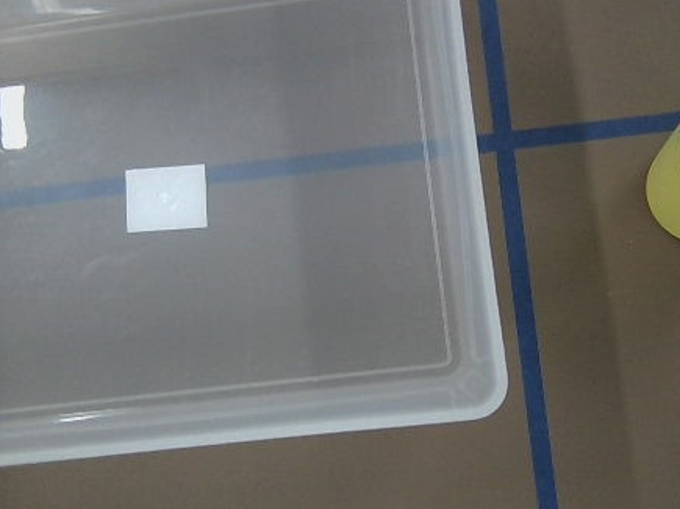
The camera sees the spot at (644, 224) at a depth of 41 cm.
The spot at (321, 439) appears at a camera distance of 41 cm.
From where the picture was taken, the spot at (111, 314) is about 44 cm away.
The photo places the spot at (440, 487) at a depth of 40 cm.
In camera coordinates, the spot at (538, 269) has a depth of 41 cm.
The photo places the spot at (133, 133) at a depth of 46 cm.
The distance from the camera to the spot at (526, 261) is 42 cm.
